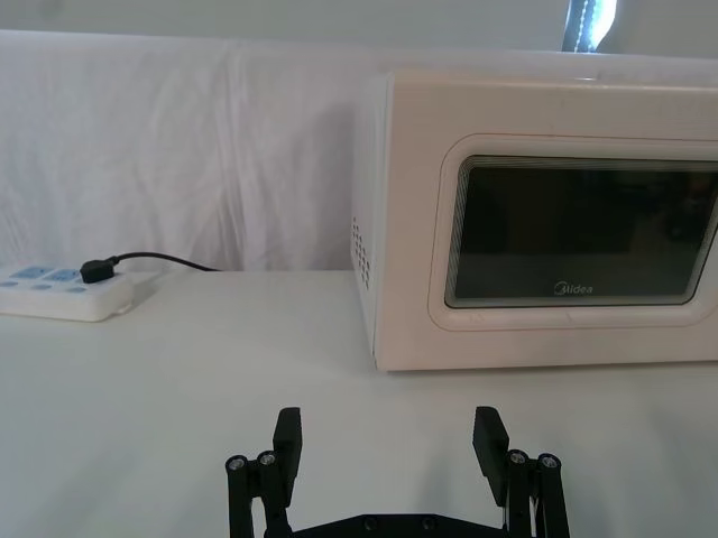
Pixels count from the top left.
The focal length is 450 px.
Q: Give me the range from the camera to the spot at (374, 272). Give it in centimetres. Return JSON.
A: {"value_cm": 36.6}
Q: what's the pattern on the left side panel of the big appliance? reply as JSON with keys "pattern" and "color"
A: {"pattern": "grid of small holes", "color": "dark"}
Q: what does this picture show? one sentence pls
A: A robot gripper's view of a white table with a closed microwave on the right, a power strip on the left and a white cloth backdrop.
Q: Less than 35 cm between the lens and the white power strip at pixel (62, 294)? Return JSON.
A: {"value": false}
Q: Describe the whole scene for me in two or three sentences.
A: A pale Midea microwave with a dark window sits on the right of a white tabletop, with a white power strip and a black plug on the left. White fabric hangs behind them. The two black fingers of an open gripper reach in from the bottom of the view.
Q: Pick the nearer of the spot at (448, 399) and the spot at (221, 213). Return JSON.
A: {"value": "spot at (448, 399)"}
